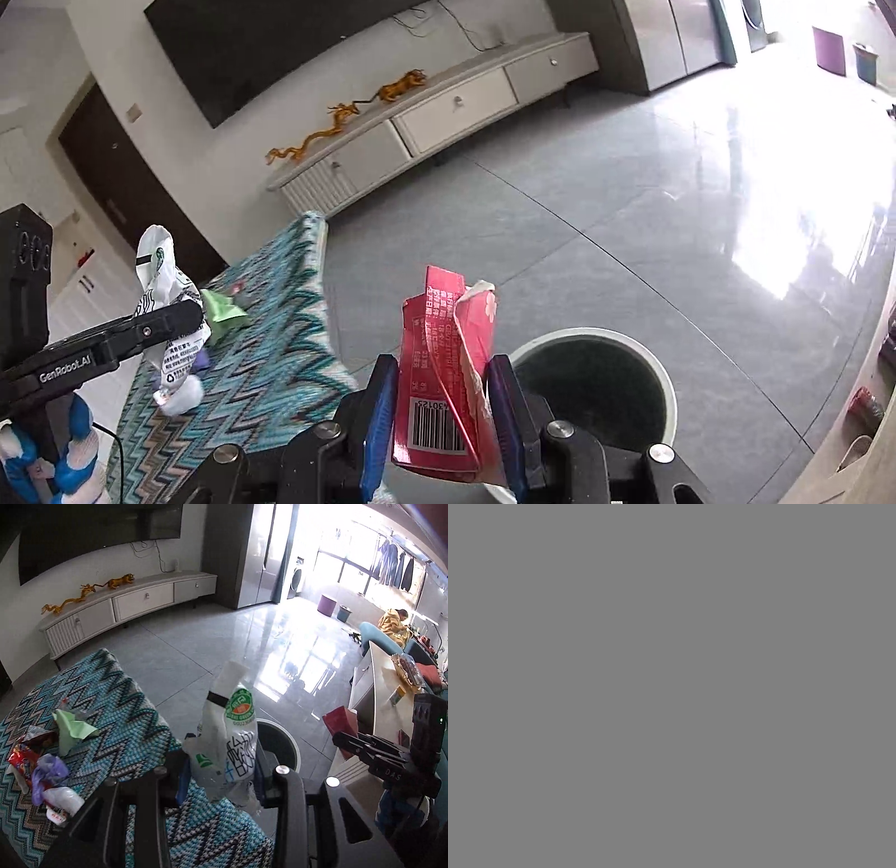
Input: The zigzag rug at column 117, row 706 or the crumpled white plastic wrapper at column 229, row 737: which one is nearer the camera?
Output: Should be the crumpled white plastic wrapper.
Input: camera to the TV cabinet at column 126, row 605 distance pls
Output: Maybe 1.125 m.
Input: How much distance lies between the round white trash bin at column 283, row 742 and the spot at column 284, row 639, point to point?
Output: Estimated: 1.242 m.
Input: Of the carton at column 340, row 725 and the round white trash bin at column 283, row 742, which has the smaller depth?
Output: The carton, I think.
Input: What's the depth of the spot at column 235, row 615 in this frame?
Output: Around 1.715 m.
